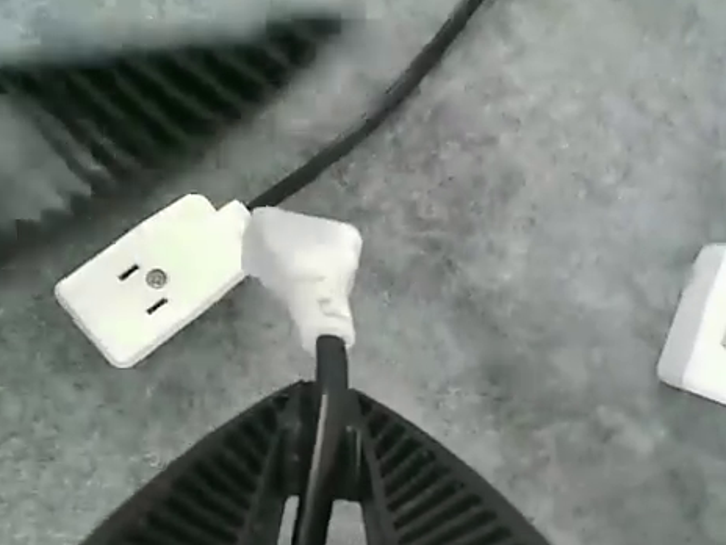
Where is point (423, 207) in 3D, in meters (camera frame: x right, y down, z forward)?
(0.019, -0.021, 0.224)

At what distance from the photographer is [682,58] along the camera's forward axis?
0.751 ft

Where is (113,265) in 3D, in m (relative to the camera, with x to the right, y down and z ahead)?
(-0.068, -0.002, 0.195)

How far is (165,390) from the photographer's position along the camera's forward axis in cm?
21.9

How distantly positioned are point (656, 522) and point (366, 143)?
0.532ft

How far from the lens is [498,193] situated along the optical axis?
22.6 cm

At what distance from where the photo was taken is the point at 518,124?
225 millimetres

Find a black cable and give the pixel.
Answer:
(326, 370)

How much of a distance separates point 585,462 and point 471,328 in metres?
0.062

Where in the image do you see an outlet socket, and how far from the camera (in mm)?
(147, 295), 197 mm

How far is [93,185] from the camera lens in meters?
0.212

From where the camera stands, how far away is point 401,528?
9.6cm

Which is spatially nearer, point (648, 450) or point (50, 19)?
point (50, 19)

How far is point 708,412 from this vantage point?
0.782 feet

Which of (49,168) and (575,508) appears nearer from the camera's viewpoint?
(49,168)

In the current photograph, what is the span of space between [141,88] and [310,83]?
0.163 feet

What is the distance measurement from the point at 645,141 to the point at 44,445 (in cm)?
21.2

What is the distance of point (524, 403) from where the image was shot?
231 millimetres

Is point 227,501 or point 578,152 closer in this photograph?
point 227,501
